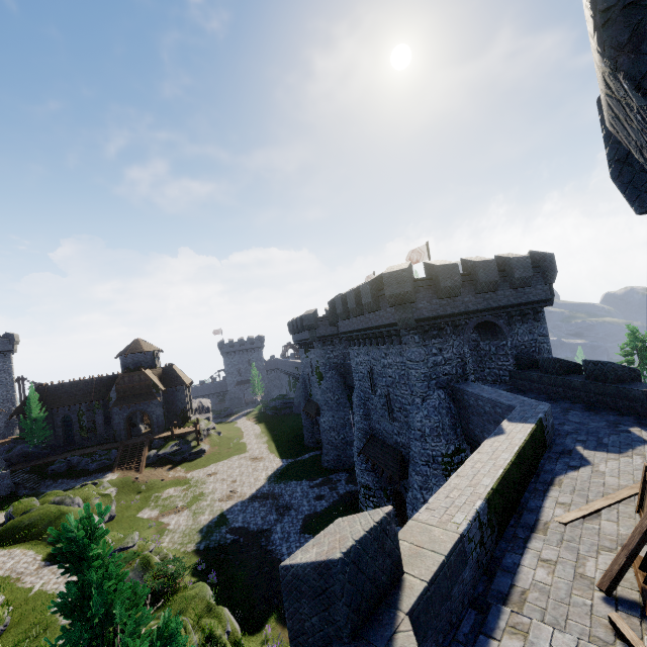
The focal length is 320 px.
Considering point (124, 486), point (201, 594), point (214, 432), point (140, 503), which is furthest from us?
point (214, 432)

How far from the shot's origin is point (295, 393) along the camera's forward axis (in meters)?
65.0

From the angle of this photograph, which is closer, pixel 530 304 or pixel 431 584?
pixel 431 584

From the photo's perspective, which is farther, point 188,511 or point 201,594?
point 188,511

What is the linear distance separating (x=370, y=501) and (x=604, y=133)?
83.4 ft

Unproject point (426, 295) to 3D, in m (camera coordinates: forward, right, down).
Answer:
(17.45, 5.54, -1.50)

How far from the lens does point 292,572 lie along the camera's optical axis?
14.6ft

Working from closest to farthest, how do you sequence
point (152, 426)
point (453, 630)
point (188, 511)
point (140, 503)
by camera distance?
1. point (453, 630)
2. point (188, 511)
3. point (140, 503)
4. point (152, 426)

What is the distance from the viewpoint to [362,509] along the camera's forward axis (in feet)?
82.1

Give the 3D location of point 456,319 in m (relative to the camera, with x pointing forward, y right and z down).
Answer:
(17.95, 7.38, -0.20)

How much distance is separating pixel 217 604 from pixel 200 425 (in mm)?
32951

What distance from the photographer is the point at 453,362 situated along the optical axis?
714 inches

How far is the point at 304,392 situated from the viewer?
44156 mm

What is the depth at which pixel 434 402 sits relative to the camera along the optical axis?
56.4 ft

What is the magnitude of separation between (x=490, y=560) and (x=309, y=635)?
3.89 metres

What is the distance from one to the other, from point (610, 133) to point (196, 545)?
30.1 meters

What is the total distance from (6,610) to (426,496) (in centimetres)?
2235

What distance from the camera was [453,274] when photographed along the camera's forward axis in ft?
57.2

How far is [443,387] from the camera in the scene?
17.8 m

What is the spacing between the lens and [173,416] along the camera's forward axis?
160 ft

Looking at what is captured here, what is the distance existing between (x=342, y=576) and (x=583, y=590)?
4.39 meters

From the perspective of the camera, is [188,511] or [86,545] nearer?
[86,545]

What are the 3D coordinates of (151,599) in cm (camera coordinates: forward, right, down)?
(1694, -902, 1448)
